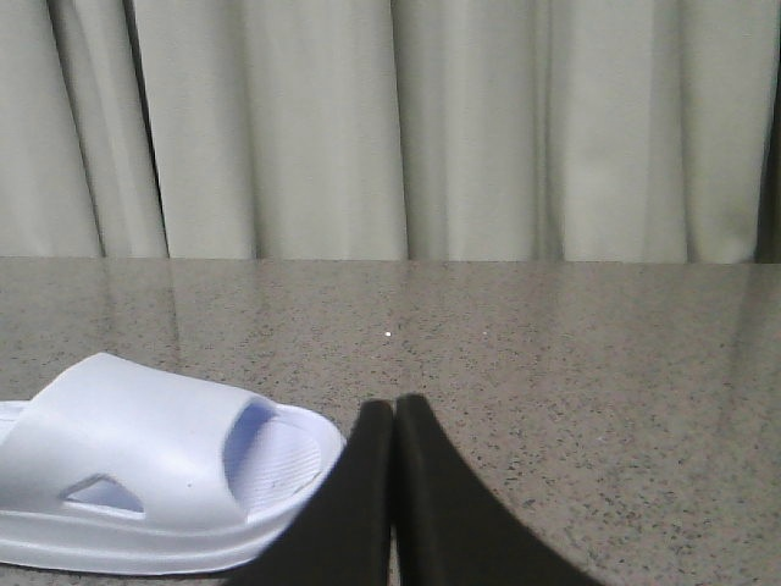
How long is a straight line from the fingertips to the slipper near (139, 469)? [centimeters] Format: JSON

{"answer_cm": 15.2}

